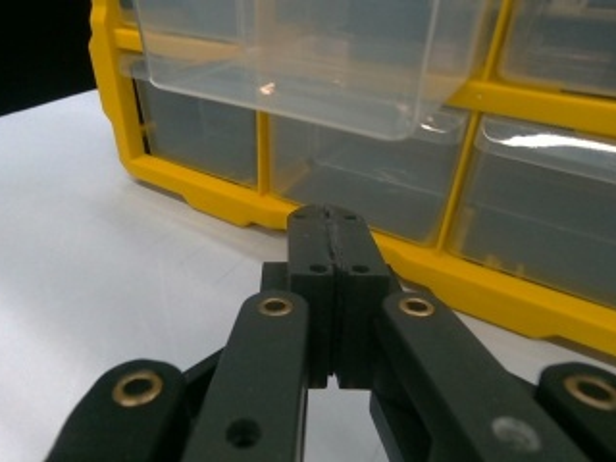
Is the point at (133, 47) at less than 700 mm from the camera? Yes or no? Yes.
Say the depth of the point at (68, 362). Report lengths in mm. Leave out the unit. 197
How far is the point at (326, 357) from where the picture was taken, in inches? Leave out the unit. 3.4
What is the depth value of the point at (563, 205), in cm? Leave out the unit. 19.6
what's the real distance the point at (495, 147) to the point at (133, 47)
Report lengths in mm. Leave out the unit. 238
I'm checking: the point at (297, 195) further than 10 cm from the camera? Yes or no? Yes.
